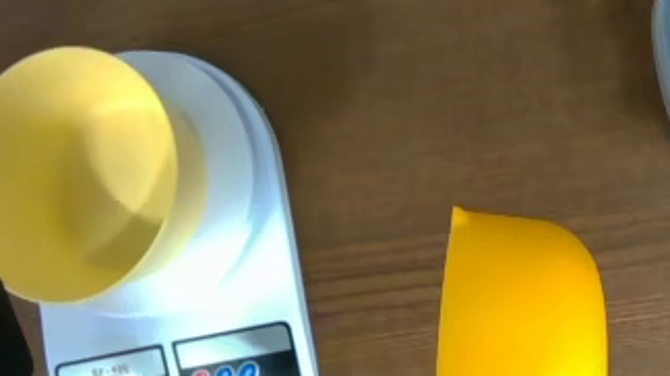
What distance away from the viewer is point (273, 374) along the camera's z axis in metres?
0.35

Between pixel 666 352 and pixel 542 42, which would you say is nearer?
pixel 666 352

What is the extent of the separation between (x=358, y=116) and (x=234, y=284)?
0.370 ft

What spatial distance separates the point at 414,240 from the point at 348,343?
0.07 m

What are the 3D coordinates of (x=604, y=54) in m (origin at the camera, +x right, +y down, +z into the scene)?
(0.141, -0.070, 0.338)

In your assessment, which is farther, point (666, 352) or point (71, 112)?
point (71, 112)

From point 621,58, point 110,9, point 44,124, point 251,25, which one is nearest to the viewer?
point 621,58

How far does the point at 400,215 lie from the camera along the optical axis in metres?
0.36

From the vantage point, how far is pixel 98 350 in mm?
387

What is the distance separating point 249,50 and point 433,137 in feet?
0.40

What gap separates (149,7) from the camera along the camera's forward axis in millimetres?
437

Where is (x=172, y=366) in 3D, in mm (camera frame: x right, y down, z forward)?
(-85, 96, 372)

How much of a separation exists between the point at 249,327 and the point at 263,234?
0.05m

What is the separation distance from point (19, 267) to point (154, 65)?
122 mm

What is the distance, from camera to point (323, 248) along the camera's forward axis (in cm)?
37.5

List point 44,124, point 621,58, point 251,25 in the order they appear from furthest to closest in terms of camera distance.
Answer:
1. point 251,25
2. point 44,124
3. point 621,58

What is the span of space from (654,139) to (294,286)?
0.655 ft

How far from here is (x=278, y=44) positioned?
1.324 feet

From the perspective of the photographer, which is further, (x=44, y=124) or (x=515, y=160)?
(x=44, y=124)

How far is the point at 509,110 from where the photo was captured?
0.35m

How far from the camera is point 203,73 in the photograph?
1.225 ft

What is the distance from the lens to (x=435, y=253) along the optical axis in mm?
353

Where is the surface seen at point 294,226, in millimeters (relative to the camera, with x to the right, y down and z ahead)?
(-21, 22, 382)
